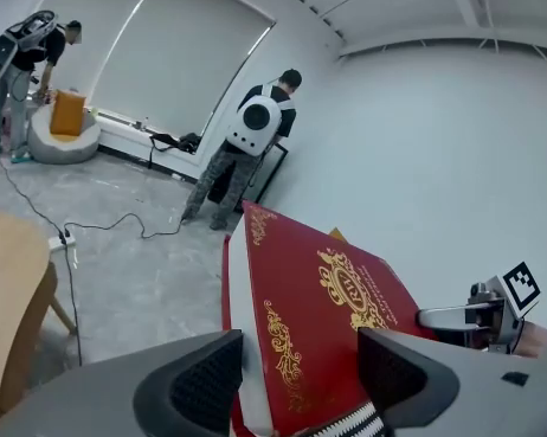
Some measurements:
(1) Q: distance between pixel <332, 127> and the book at <317, 317>? Reply in plain English.
Solution: From pixel <332, 127> to the book at <317, 317> it is 206 centimetres.
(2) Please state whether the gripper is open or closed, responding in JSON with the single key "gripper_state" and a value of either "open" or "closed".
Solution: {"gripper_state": "open"}
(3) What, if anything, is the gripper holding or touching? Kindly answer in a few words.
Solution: A red, book-like object with gold decoration
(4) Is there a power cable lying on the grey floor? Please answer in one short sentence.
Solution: Yes, a dark cable runs across the floor.
